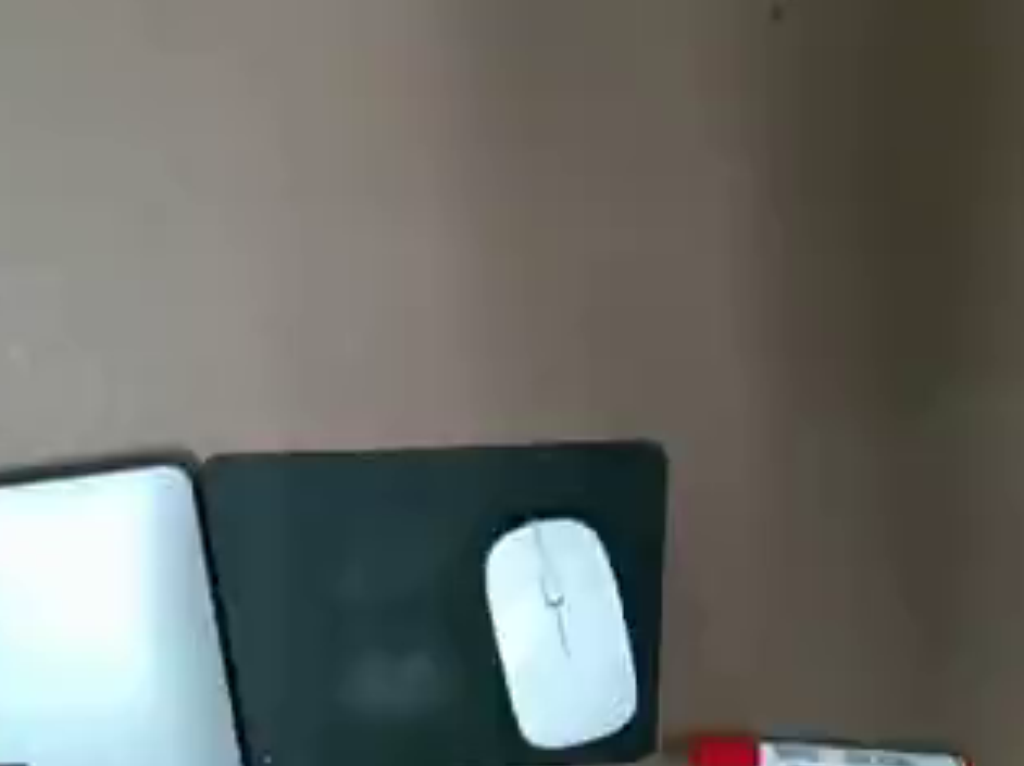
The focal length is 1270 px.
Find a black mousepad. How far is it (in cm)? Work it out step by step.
Position in the image: (344, 552)
Edge pixels: (224, 619), (661, 605)
Size in the image = √((661 − 224)² + (619 − 605)²) = 437 px
Physical size ≈ 19.9 cm
Distance from the camera = focal length × physical size / size in the image = 1270 × 19.9 / 437 = 57.8 cm
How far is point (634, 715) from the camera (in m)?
0.60
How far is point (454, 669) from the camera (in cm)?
58.5
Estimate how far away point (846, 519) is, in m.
0.59
